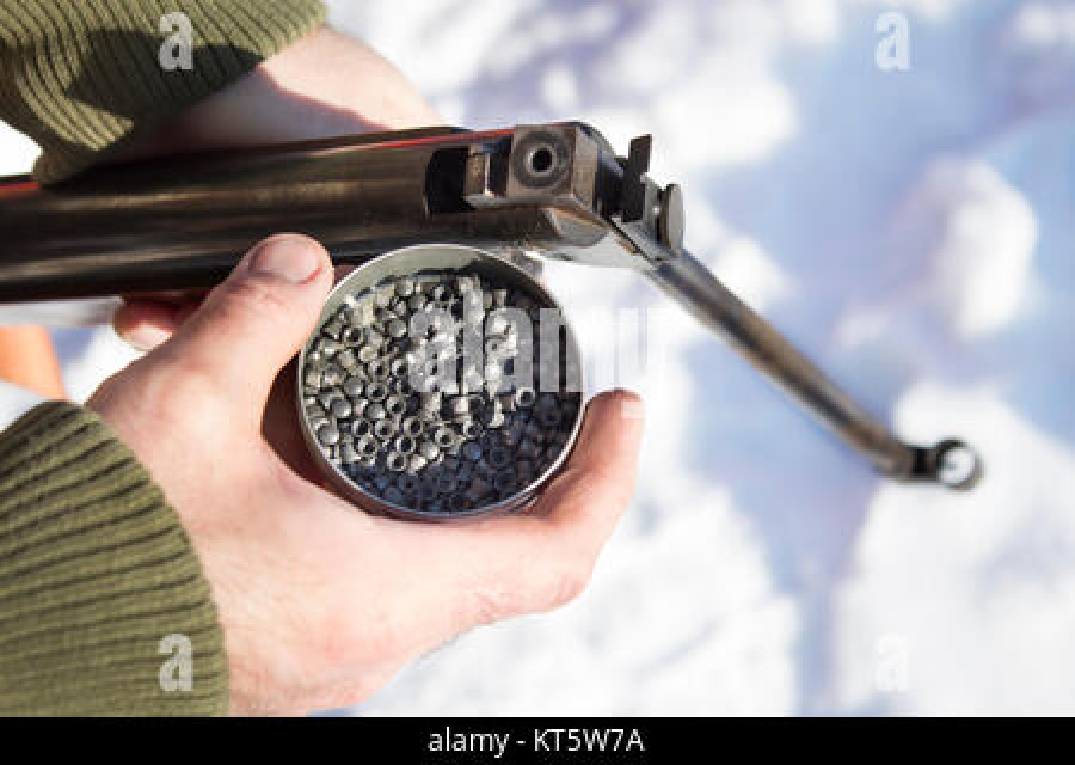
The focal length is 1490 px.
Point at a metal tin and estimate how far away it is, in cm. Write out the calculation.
Pixel: (452, 266)
Opposite edges: (424, 519), (450, 245)
Size in pixels = √((450 - 424)² + (519 - 245)²) = 275 px
True size ≈ 6.1 cm
Depth = focal length × true size / size in pixels = 1490 × 6.1 / 275 = 33.1 cm
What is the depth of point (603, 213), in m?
0.31
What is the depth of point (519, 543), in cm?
32.3
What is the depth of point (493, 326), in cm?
33.6
